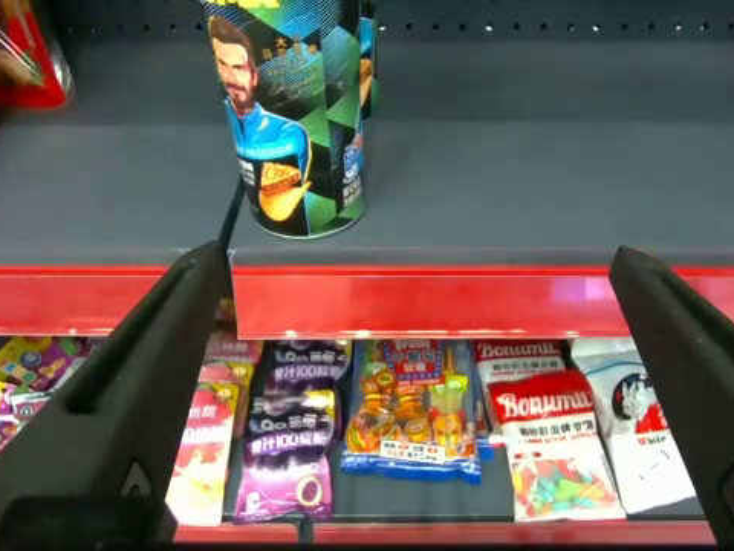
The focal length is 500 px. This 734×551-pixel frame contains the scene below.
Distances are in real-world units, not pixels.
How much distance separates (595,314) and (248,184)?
198 millimetres

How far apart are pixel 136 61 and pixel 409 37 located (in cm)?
24.8

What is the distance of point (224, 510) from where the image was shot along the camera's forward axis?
0.585 meters

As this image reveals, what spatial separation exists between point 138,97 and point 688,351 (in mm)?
425

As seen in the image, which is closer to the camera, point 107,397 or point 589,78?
point 107,397

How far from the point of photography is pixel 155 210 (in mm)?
300

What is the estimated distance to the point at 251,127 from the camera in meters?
0.232

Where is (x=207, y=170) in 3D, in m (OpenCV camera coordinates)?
(-0.104, -0.068, 0.328)

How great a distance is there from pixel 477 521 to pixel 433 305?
16.44 inches

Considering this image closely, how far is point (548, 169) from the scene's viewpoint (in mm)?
322

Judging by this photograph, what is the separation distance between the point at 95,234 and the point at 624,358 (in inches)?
24.80

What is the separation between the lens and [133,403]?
0.265ft

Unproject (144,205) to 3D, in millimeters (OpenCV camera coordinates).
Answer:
(-133, -42, 304)

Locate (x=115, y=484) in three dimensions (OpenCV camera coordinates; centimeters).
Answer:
(-3.7, 3.0, 7.3)

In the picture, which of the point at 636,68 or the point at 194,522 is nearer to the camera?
the point at 636,68

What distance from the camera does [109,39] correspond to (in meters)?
0.481

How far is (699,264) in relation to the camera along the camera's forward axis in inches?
10.26

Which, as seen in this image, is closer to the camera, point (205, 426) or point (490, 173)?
point (490, 173)

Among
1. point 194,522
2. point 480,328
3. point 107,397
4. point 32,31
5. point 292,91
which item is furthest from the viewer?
point 194,522

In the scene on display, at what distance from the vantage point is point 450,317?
271mm

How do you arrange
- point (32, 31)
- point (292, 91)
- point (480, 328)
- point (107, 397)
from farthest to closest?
point (32, 31) → point (480, 328) → point (292, 91) → point (107, 397)

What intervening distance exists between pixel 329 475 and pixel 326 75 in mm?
507

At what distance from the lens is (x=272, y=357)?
706 millimetres
